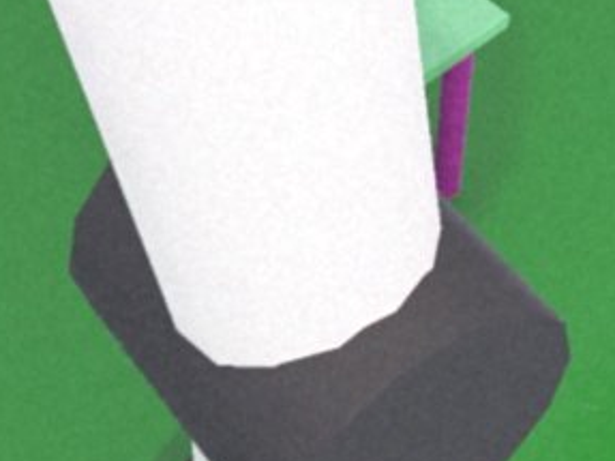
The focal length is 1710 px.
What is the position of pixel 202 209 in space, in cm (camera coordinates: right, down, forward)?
(-2.1, -0.4, 35.0)

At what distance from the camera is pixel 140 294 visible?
0.432 m

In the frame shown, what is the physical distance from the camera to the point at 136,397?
65.0 centimetres

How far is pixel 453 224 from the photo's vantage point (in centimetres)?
43.0

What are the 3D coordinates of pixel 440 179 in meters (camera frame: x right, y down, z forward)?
(0.055, -0.021, 0.699)

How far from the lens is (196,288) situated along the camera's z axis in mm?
383

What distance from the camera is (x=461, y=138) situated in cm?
68.0

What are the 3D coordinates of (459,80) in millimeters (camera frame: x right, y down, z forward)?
(58, -57, 650)

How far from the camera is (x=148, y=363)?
1.442ft

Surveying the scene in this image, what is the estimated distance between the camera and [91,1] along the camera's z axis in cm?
29.9

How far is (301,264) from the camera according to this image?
36.6 cm

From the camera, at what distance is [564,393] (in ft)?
2.134
